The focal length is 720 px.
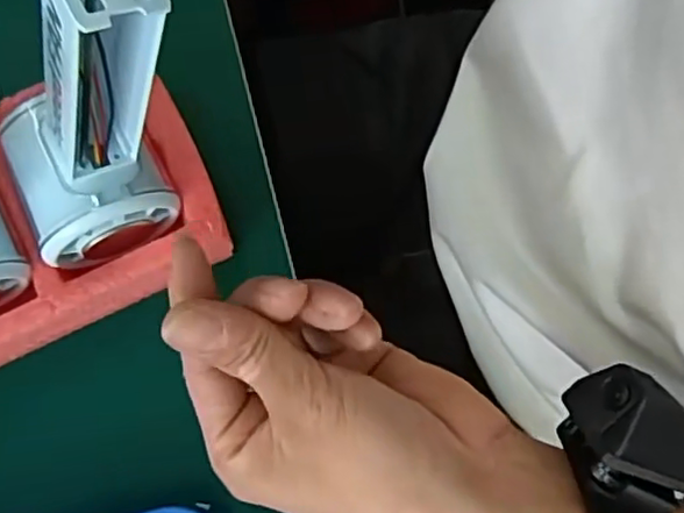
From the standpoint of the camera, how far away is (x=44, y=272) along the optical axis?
27.8 centimetres

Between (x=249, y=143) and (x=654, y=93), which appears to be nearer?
(x=654, y=93)

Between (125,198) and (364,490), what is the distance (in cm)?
13.4

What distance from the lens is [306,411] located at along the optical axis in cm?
23.2

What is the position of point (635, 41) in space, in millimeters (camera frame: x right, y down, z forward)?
(105, -77, 261)

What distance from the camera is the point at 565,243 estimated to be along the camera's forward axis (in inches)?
13.07

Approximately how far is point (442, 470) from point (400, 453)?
0.01m

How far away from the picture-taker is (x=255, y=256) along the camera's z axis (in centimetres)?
32.6

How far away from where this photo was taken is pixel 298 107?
43.3 cm

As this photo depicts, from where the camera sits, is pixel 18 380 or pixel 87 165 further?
pixel 18 380

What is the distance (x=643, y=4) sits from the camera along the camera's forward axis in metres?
0.25

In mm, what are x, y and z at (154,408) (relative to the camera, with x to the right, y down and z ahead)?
(-90, 73, 341)

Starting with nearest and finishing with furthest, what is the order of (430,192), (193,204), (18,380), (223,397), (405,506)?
1. (405,506)
2. (223,397)
3. (193,204)
4. (18,380)
5. (430,192)

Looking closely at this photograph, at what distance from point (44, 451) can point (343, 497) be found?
0.537 ft

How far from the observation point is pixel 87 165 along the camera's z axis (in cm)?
25.9

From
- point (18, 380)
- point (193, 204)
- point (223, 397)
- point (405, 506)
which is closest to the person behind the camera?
point (405, 506)

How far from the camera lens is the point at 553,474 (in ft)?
0.84

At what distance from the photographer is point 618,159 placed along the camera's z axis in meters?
0.29

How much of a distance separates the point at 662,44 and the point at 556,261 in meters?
0.12

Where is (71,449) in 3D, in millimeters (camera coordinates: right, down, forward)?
(-125, 89, 328)

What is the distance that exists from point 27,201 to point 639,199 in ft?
0.77

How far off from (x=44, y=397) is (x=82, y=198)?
0.12m

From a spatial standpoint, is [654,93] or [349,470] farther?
[654,93]
